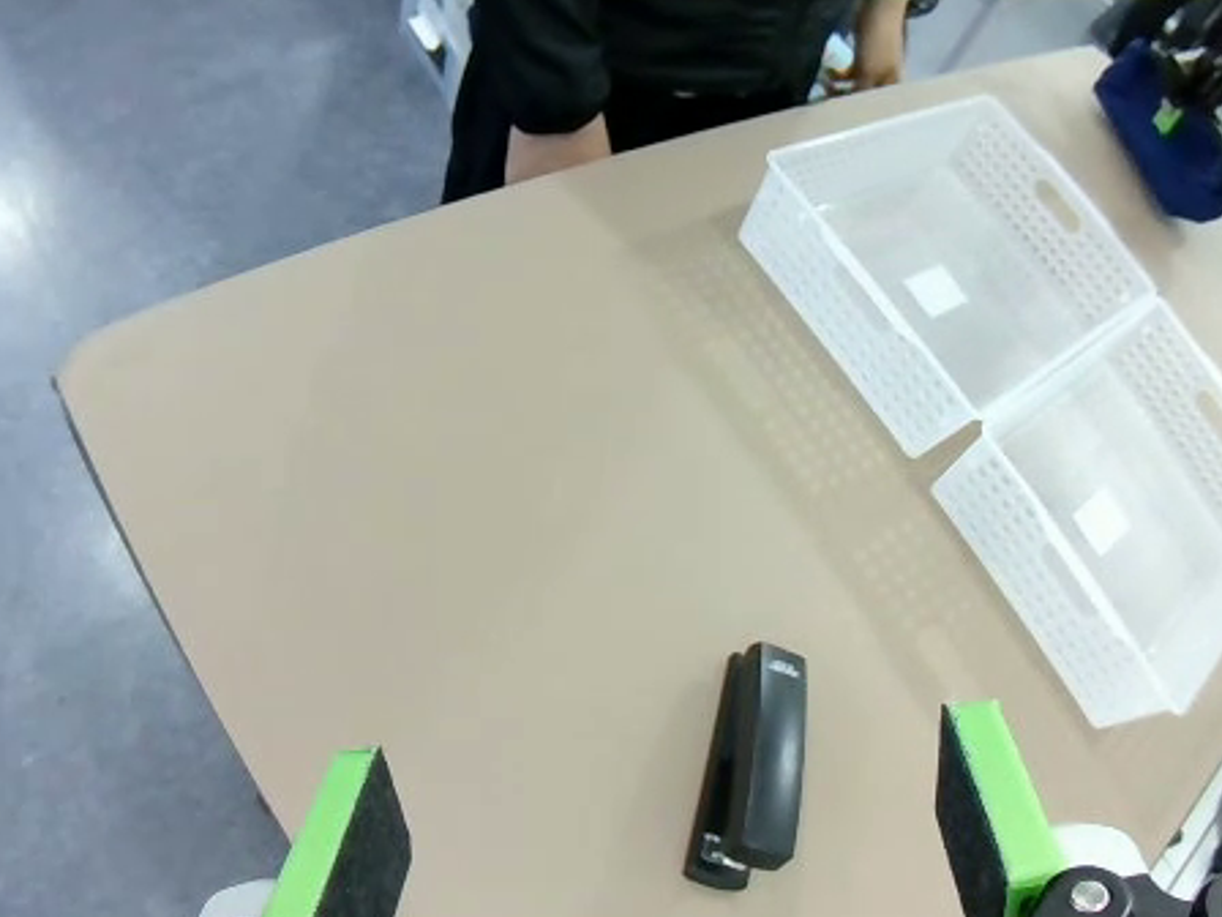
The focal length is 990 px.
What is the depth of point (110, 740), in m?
1.170
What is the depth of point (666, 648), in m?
0.502
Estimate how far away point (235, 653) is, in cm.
43.4
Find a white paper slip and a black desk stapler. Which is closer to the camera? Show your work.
White paper slip: at (934, 285), depth ~ 69.8 cm
Black desk stapler: at (751, 784), depth ~ 42.8 cm
Comparison: 42.8 < 69.8
Closer to the camera: black desk stapler
